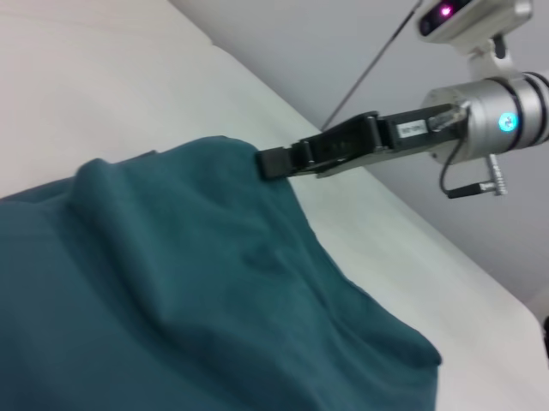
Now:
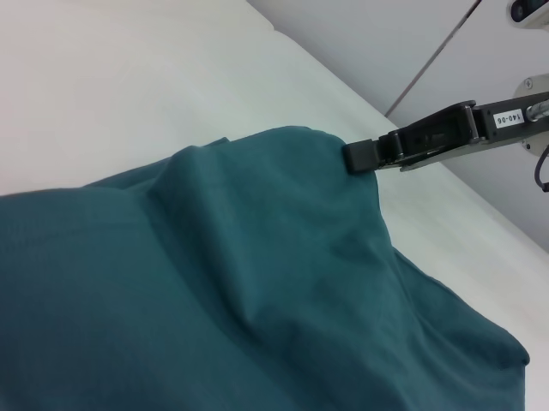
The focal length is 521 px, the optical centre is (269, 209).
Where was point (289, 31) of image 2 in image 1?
[223, 44]
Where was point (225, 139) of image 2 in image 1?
[153, 151]
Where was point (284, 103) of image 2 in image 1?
[216, 115]
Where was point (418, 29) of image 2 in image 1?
[345, 46]
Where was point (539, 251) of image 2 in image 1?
[458, 254]
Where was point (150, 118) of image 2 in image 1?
[75, 130]
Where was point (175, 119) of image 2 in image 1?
[102, 131]
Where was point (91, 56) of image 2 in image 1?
[15, 68]
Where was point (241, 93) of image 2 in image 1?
[172, 105]
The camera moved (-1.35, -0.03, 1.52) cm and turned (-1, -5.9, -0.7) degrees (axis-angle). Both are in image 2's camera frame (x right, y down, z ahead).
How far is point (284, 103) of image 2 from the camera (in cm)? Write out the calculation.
Same point in image 1: (216, 115)
Lens distortion: small
Corrected for the turn = (216, 115) rotated by (1, 5.9, 0.7) degrees = (271, 106)
Disparity in x = 271 − 284 = -13 px
Pixels from centre = 271 − 269 = 2 px
Depth = (focal length × move right − pixels from centre × move ahead) ÷ disparity = (521 × (-1.35) − 2 × 1.52) ÷ (-13) = (-703.35 − 3.04) ÷ (-13) = -706.39 ÷ (-13) = 54.3 cm
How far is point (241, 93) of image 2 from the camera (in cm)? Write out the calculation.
Same point in image 1: (172, 105)
Lens distortion: small
Corrected for the turn = (172, 105) rotated by (1, 5.9, 0.7) degrees = (228, 96)
Disparity in x = 228 − 241 = -13 px
Pixels from centre = 228 − 269 = -41 px
Depth = (focal length × move right − pixels from centre × move ahead) ÷ disparity = (521 × (-1.35) − (-41) × 1.52) ÷ (-13) = (-703.35 − (-62.32)) ÷ (-13) = -641.03 ÷ (-13) = 49.3 cm
